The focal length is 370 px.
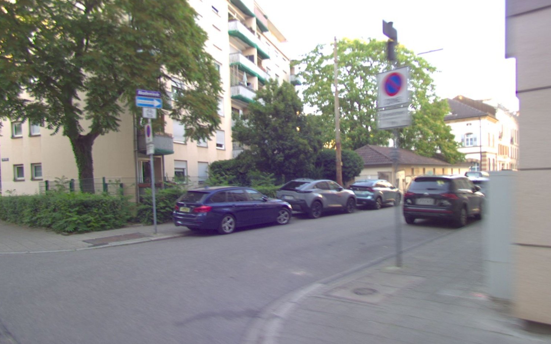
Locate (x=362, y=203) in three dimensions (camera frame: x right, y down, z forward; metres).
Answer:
(4.48, 1.57, 18.81)

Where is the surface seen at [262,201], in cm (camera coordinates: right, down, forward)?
(-44, 98, 1250)

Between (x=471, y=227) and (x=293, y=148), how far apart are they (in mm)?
10296

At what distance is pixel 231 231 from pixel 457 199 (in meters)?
6.88

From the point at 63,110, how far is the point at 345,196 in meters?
12.3

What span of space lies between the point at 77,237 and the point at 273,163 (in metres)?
12.5

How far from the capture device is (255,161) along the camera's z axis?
71.9ft

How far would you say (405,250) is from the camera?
8319mm

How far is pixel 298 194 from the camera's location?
15007 mm

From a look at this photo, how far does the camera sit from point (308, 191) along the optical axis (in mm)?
15178

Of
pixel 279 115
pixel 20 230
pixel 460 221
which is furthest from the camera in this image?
pixel 279 115

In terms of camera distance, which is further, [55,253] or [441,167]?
[441,167]

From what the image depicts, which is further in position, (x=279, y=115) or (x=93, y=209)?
(x=279, y=115)

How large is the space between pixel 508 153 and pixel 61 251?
73.0m

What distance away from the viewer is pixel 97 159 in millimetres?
22118

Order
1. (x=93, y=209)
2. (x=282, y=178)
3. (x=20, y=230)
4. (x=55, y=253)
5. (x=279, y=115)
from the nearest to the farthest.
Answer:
(x=55, y=253), (x=93, y=209), (x=20, y=230), (x=279, y=115), (x=282, y=178)

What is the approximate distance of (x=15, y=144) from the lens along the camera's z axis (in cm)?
2448

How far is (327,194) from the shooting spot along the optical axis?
630 inches

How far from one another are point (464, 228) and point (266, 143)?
42.1ft

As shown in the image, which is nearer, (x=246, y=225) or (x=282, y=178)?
(x=246, y=225)

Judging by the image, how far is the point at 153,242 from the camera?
10.6 metres

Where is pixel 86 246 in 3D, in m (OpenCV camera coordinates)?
(-5.16, 1.97, 9.98)

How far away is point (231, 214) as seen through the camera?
11.4 m
